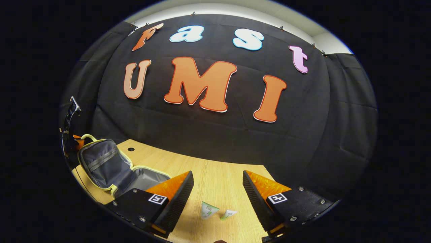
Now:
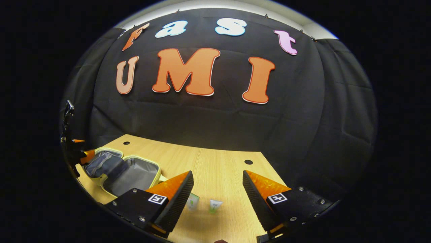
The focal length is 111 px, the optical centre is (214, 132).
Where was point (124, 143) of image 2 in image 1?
[128, 149]
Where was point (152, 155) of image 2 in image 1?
[159, 164]
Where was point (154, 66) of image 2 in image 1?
[167, 74]
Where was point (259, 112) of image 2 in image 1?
[266, 130]
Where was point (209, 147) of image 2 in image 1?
[216, 160]
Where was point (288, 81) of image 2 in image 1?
[296, 100]
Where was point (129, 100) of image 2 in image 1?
[137, 105]
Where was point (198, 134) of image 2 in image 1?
[206, 147]
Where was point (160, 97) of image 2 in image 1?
[171, 107]
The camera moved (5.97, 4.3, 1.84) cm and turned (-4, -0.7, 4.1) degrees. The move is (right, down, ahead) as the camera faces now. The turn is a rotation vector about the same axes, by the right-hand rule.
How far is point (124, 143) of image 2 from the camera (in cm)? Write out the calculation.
Same point in image 1: (128, 149)
Lens distortion: too large to triangulate
Depth ≈ 56.5 cm
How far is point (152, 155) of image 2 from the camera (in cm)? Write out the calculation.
Same point in image 1: (159, 164)
Lens distortion: too large to triangulate
Depth ≈ 53.2 cm
